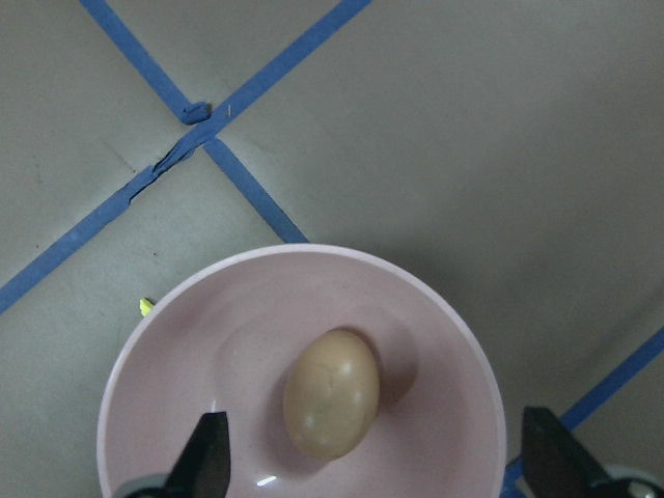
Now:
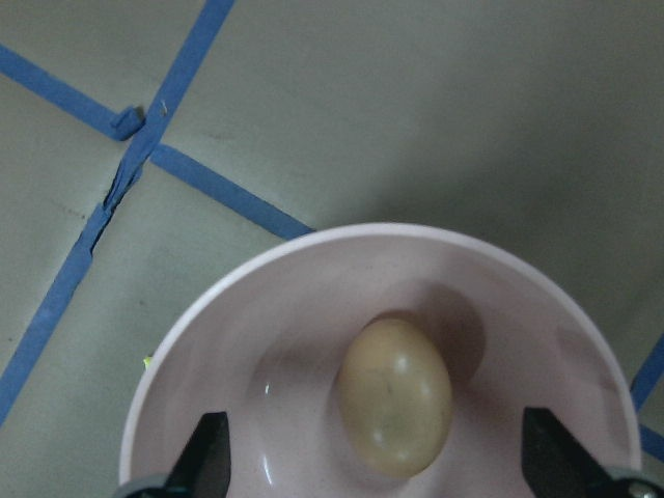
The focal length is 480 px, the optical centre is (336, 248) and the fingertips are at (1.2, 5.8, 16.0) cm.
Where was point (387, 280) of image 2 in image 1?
[356, 302]
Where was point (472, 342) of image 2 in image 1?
[406, 373]
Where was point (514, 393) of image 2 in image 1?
[425, 422]
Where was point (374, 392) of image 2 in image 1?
[318, 382]
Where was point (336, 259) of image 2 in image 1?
[324, 270]
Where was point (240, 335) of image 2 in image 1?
[226, 306]
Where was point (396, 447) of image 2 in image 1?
[322, 431]
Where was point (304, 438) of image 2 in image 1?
[247, 406]
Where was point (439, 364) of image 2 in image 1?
[374, 379]
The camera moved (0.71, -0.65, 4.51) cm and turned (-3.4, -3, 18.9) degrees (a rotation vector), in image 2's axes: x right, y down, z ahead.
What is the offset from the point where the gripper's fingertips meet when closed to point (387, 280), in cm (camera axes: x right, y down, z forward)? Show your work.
In image 1: (356, 302)
Lens distortion: small
With the camera's turn undone = (356, 302) rotated by (3.4, 3, -18.9) degrees = (392, 261)
Disparity in y = 261 - 280 = -19 px
Pixels from centre = 261 - 248 = 13 px
Depth = (focal length * move down - pixels from centre * move ahead) / disparity = (480 * (-0.65) - 13 * 4.51) / (-19) = (-312 - 58.63) / (-19) = -370.63 / (-19) = 19.5 cm
Right of the camera = (x - centre x) * depth / focal length = (387 - 336) * 19.5 / 480 = 2.1 cm
Down from the camera = (y - centre y) * depth / focal length = (280 - 248) * 19.5 / 480 = 1.3 cm
Offset = (right, down, depth) - fingertips = (2.1, 1.3, 19.5) - (1.2, 5.8, 16.0) = (0.9, -4.5, 3.5) cm
Between the fingers? no
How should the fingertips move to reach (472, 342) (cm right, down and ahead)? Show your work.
In image 1: (406, 373)
Lens distortion: small
With the camera's turn undone = (406, 373) rotated by (3.4, 3, -18.9) degrees = (463, 311)
Disparity in y = 311 - 342 = -31 px
Pixels from centre = 311 - 248 = 63 px
Depth = (focal length * move down - pixels from centre * move ahead) / disparity = (480 * (-0.65) - 63 * 4.51) / (-31) = (-312 - 284.13) / (-31) = -596.13 / (-31) = 19.2 cm
Right of the camera = (x - centre x) * depth / focal length = (472 - 336) * 19.2 / 480 = 5.4 cm
Down from the camera = (y - centre y) * depth / focal length = (342 - 248) * 19.2 / 480 = 3.8 cm
Offset = (right, down, depth) - fingertips = (5.4, 3.8, 19.2) - (1.2, 5.8, 16.0) = (4.2, -2.0, 3.2) cm
Between the fingers? no
